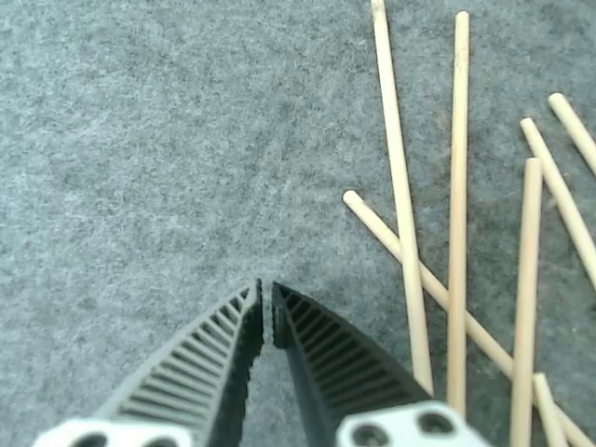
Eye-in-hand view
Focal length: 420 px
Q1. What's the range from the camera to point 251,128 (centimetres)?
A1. Approximately 16.4 centimetres.

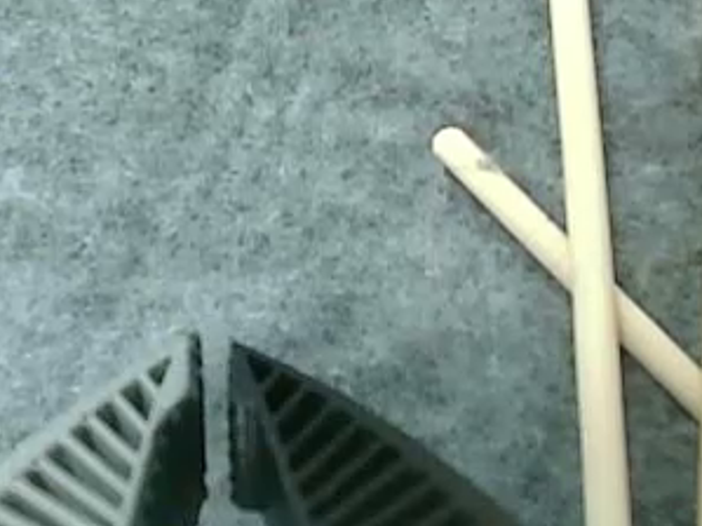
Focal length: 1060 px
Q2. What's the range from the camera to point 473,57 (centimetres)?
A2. Approximately 16.0 centimetres.

